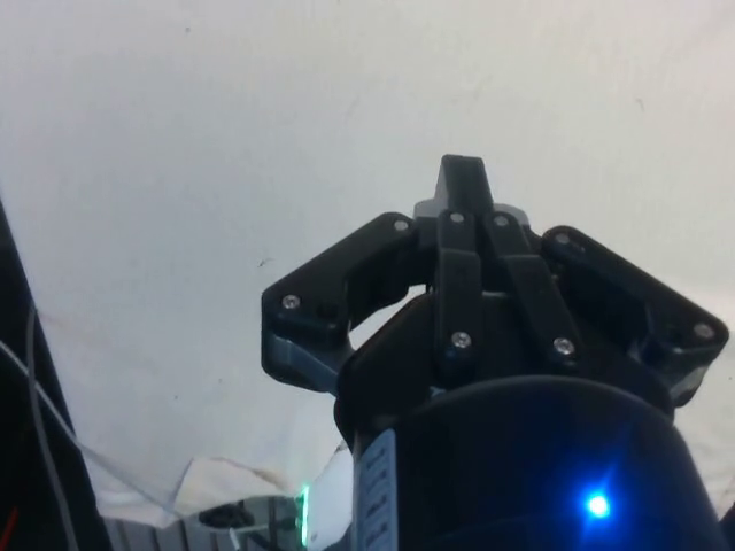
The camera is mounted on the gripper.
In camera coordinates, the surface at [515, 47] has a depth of 0.534 m.
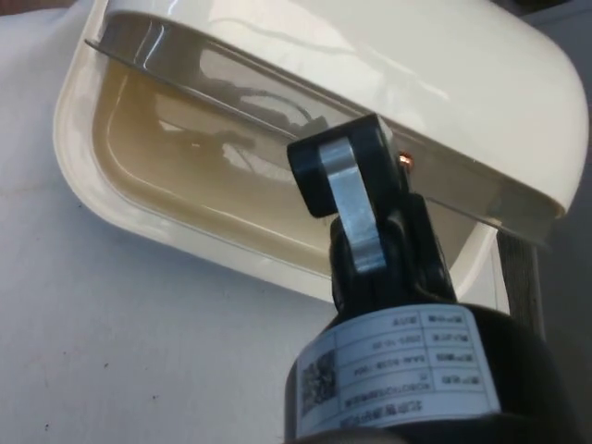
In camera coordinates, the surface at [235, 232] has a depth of 0.516 m.
